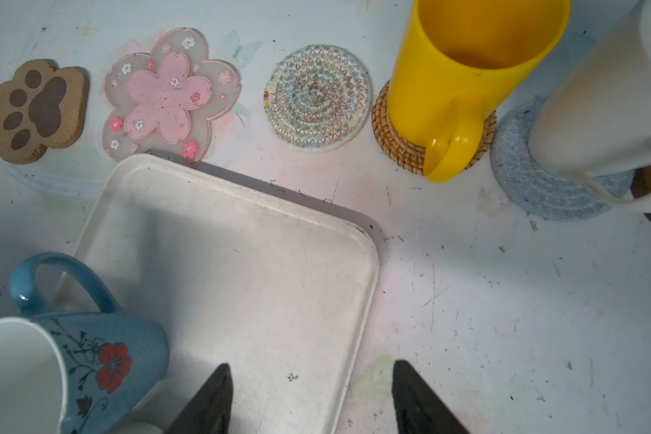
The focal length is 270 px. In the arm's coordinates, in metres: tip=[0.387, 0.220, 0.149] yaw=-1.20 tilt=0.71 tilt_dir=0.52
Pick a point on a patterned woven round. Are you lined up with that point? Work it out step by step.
Patterned woven round: pixel (317, 92)
Spot straight below the gripper: (326, 327)
Offset right in the picture ≈ -0.004 m
Offset up in the picture ≈ 0.207 m
Picture right, in the arm's axes = (cos(yaw), sin(yaw)) = (cos(-1.20), sin(-1.20)) = (0.362, -0.932)
Picture up, in the arm's axes = (-sin(yaw), cos(yaw)) = (0.932, 0.362)
Move = offset right × picture right + offset up × picture up = -0.004 × (0.362, -0.932) + 0.207 × (0.932, 0.362) = (0.191, 0.079) m
Target = tip + move = (0.387, 0.220) + (0.191, 0.079) = (0.578, 0.299) m
Length of the move = √(0.191² + 0.079²) = 0.207 m
Lined up (within 0.02 m)? 0.207 ≥ 0.02, so no
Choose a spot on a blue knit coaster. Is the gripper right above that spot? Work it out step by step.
Blue knit coaster: pixel (554, 198)
Spot straight below the gripper: (326, 327)
Offset right in the picture ≈ 0.189 m
Offset up in the picture ≈ 0.097 m
Picture right, in the arm's axes = (cos(yaw), sin(yaw)) = (cos(-1.20), sin(-1.20)) = (0.362, -0.932)
Picture up, in the arm's axes = (-sin(yaw), cos(yaw)) = (0.932, 0.362)
Move = offset right × picture right + offset up × picture up = 0.189 × (0.362, -0.932) + 0.097 × (0.932, 0.362) = (0.159, -0.141) m
Target = tip + move = (0.387, 0.220) + (0.159, -0.141) = (0.546, 0.079) m
Length of the move = √(0.159² + (-0.141)²) = 0.213 m
Lined up (within 0.02 m)? 0.213 ≥ 0.02, so no
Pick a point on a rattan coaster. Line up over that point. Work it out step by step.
Rattan coaster: pixel (403, 151)
Spot straight below the gripper: (326, 327)
Offset right in the picture ≈ 0.072 m
Offset up in the picture ≈ 0.143 m
Picture right, in the arm's axes = (cos(yaw), sin(yaw)) = (cos(-1.20), sin(-1.20)) = (0.362, -0.932)
Picture up, in the arm's axes = (-sin(yaw), cos(yaw)) = (0.932, 0.362)
Move = offset right × picture right + offset up × picture up = 0.072 × (0.362, -0.932) + 0.143 × (0.932, 0.362) = (0.159, -0.015) m
Target = tip + move = (0.387, 0.220) + (0.159, -0.015) = (0.546, 0.205) m
Length of the move = √(0.159² + (-0.015)²) = 0.160 m
Lined up before the move (within 0.02 m)? 0.160 ≥ 0.02, so no
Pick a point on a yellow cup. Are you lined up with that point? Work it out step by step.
Yellow cup: pixel (484, 29)
Spot straight below the gripper: (326, 327)
Offset right in the picture ≈ 0.121 m
Offset up in the picture ≈ 0.200 m
Picture right, in the arm's axes = (cos(yaw), sin(yaw)) = (cos(-1.20), sin(-1.20)) = (0.362, -0.932)
Picture up, in the arm's axes = (-sin(yaw), cos(yaw)) = (0.932, 0.362)
Move = offset right × picture right + offset up × picture up = 0.121 × (0.362, -0.932) + 0.200 × (0.932, 0.362) = (0.230, -0.040) m
Target = tip + move = (0.387, 0.220) + (0.230, -0.040) = (0.617, 0.180) m
Length of the move = √(0.230² + (-0.040)²) = 0.233 m
Lined up (within 0.02 m)? 0.233 ≥ 0.02, so no
